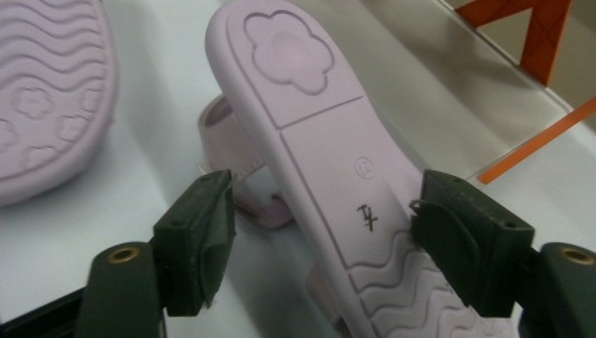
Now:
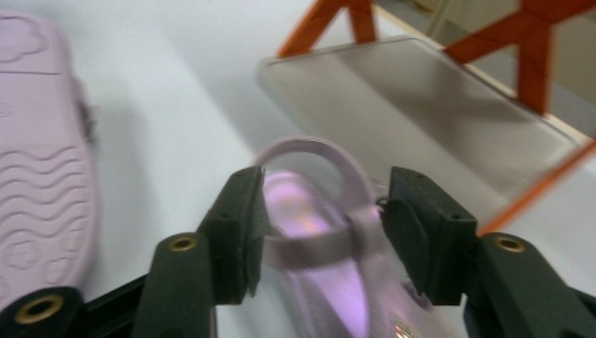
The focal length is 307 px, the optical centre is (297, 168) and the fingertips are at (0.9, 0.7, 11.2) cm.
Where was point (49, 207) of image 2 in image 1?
[63, 59]
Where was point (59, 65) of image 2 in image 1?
out of view
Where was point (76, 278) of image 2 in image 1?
[92, 141]
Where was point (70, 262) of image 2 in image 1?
[87, 123]
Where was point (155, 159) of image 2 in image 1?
[165, 57]
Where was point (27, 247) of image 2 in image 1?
[39, 95]
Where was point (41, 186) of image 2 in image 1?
[53, 35]
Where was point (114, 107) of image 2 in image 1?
[123, 3]
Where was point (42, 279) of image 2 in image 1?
[56, 133]
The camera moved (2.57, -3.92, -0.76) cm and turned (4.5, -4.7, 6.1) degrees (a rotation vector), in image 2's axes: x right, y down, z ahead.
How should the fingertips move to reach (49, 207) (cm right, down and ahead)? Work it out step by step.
Match in image 1: (63, 59)
Lens distortion: small
Corrected for the turn = (63, 59) rotated by (-4.5, 4.7, -6.1) degrees = (97, 113)
Parallax in y = 113 - 207 = -94 px
Pixels from centre = 113 - 168 = -55 px
Depth = (focal length × move down - pixels from centre × move ahead) / parallax = (307 × (-3.92) - (-55) × (-0.76)) / (-94) = (-1203.44 - 41.8) / (-94) = -1245.24 / (-94) = 13.2 cm
Right of the camera = (x - centre x) × depth / focal length = (49 - 297) × 13.2 / 307 = -10.7 cm
Down from the camera = (y - centre y) × depth / focal length = (207 - 168) × 13.2 / 307 = 1.7 cm
Offset = (right, down, depth) - fingertips = (-10.7, 1.7, 13.2) - (0.9, 0.7, 11.2) = (-11.6, 1.0, 2.0) cm
Between the fingers? no
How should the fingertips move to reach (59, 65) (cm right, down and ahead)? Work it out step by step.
Match in image 1: out of view, so can't triangulate
Depth by eye ≈ 16.4 cm
Right of the camera ≈ -12.9 cm
Down from the camera ≈ -5.6 cm
Offset = (right, down, depth) - fingertips = (-12.9, -5.6, 16.4) - (0.9, 0.7, 11.2) = (-13.8, -6.3, 5.2) cm
Between the fingers? no
